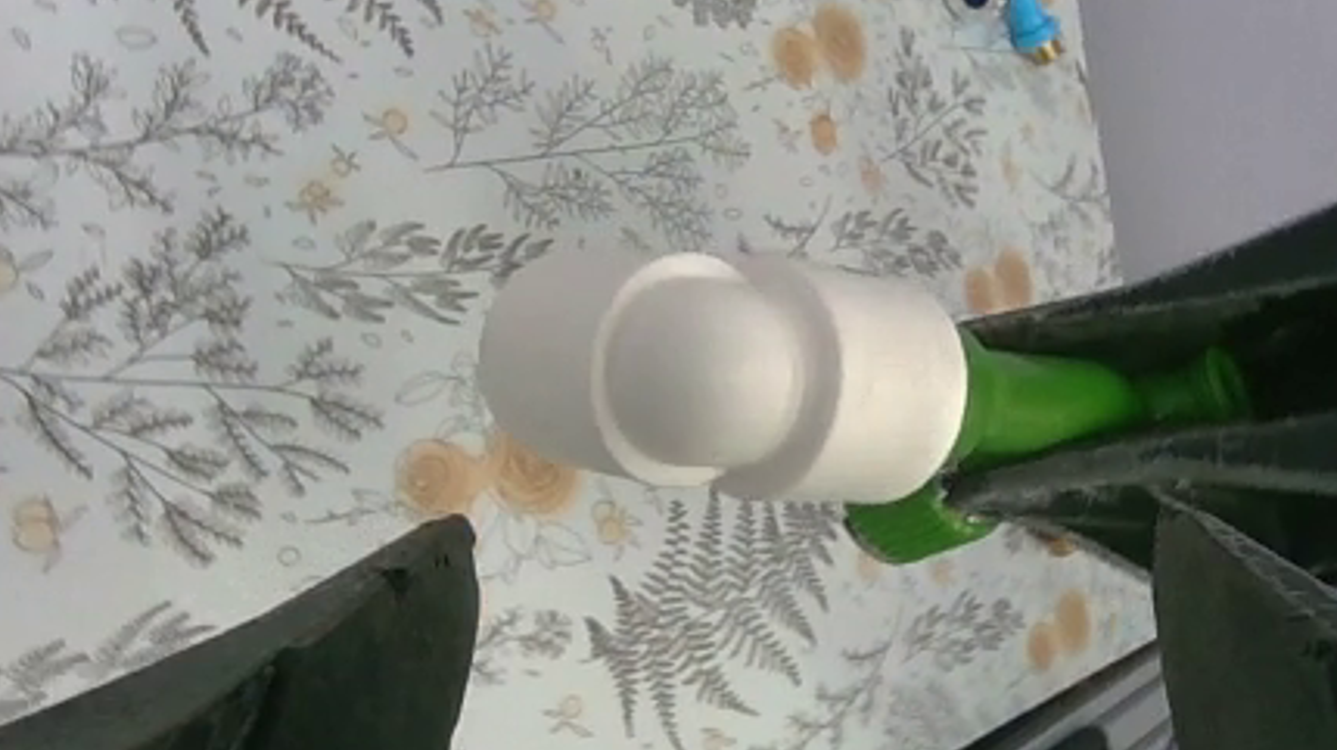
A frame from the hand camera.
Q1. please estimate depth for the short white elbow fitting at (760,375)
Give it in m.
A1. 0.162

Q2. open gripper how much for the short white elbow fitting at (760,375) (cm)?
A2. 3.2

